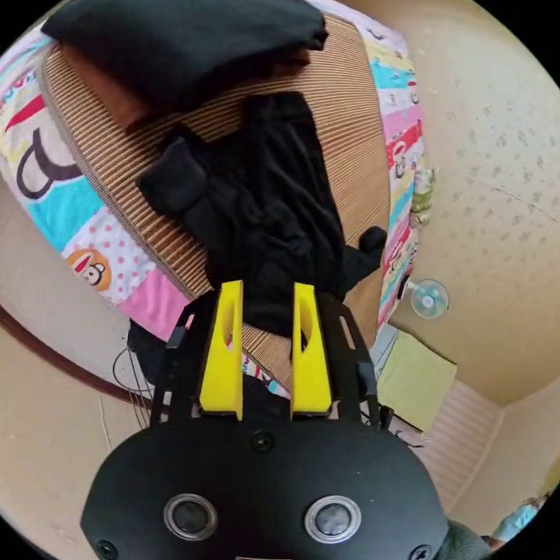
farthest of pixel (418, 213) and pixel (393, 176) - pixel (418, 213)
pixel (334, 180) camera distance - 39 cm
distance from camera to pixel (185, 276) - 27 cm
pixel (165, 303) camera distance - 26 cm
pixel (437, 269) depth (from camera) - 122 cm
straight-line distance pixel (393, 176) to pixel (437, 269) - 101 cm
viewer distance to pixel (119, 205) - 17 cm
Euclidean pixel (334, 180)–pixel (418, 213) - 87 cm
